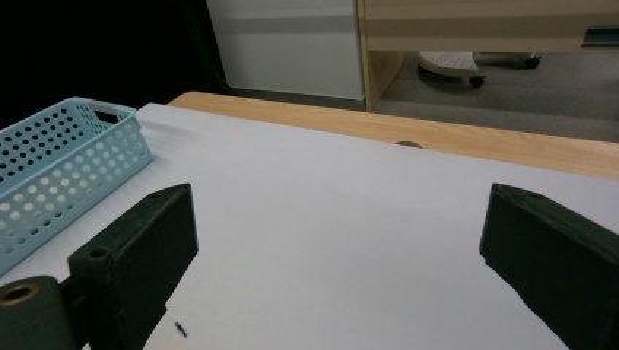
Input: Which would the camera see as farther away: the basket at pixel x=66, y=168 or the spot at x=586, y=95?
Output: The spot at x=586, y=95
Input: Which would the camera see as farther away: the spot at x=269, y=156 or the spot at x=427, y=29?
Output: The spot at x=427, y=29
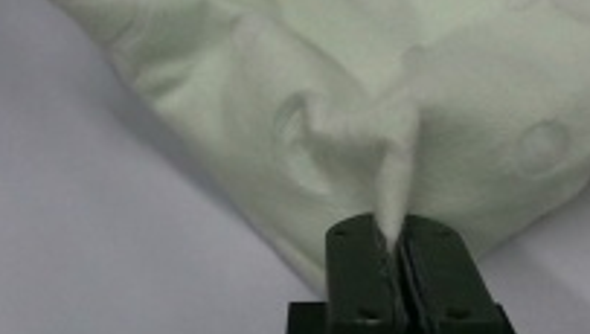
Input: Which would the camera see as farther away: the spot at x=21, y=47 or the spot at x=361, y=91?
Output: The spot at x=21, y=47
Input: Which would the camera see as farther away: the spot at x=539, y=175 or the spot at x=111, y=315?
Output: The spot at x=111, y=315
